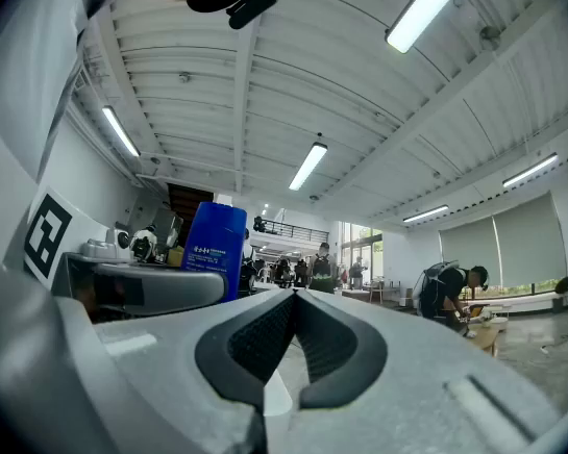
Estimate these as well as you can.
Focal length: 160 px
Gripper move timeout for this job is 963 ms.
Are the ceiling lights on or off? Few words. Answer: They're switched on.
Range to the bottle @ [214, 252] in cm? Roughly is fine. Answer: 13 centimeters
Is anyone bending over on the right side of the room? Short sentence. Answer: Yes, someone is bending over on the right.
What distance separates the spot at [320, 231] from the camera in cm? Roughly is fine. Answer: 534 centimeters
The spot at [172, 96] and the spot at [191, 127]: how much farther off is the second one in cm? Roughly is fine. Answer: 55 centimeters
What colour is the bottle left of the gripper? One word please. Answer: Blue
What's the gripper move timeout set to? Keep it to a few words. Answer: 963 ms
